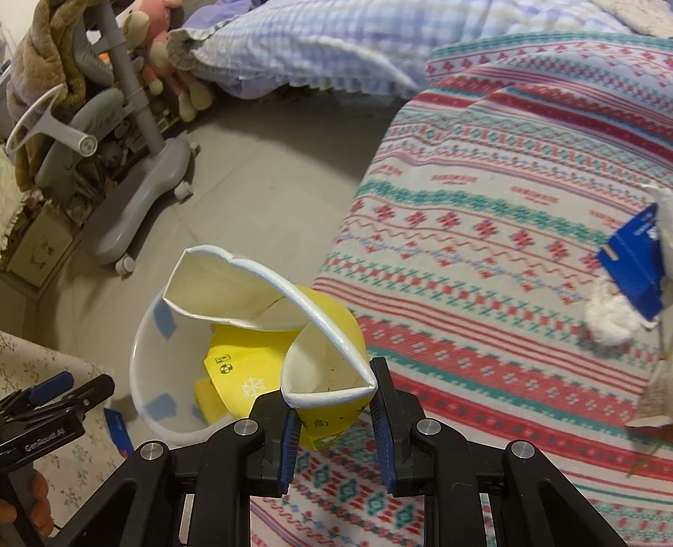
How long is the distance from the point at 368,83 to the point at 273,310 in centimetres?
53.4

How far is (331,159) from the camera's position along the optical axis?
2.933 ft

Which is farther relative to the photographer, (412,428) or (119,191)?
(119,191)

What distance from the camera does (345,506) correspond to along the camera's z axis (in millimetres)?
143

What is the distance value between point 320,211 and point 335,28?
0.46 meters

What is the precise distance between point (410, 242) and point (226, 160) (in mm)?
1081

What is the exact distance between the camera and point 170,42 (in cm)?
82.7

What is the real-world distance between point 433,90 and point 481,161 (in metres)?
0.14

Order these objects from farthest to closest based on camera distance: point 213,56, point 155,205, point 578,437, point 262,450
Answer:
point 155,205, point 213,56, point 578,437, point 262,450

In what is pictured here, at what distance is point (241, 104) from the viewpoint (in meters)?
1.34

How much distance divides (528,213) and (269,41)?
2.459 feet

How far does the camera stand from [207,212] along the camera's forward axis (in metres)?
0.95

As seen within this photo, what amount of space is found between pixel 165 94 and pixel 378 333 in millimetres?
1567

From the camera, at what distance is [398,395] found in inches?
3.13

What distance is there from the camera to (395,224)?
0.24 meters

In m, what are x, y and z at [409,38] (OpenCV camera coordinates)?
(0.108, -0.378, 0.360)

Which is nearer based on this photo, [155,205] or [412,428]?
[412,428]

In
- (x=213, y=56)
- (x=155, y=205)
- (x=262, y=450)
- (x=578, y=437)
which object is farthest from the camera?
(x=155, y=205)

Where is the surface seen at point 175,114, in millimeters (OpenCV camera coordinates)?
(-798, -832, 1209)

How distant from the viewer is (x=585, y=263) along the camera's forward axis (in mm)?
166

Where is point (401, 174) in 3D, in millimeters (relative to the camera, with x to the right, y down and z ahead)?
(56, -100, 265)

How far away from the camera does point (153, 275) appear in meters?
0.86

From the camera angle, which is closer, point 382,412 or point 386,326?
point 382,412
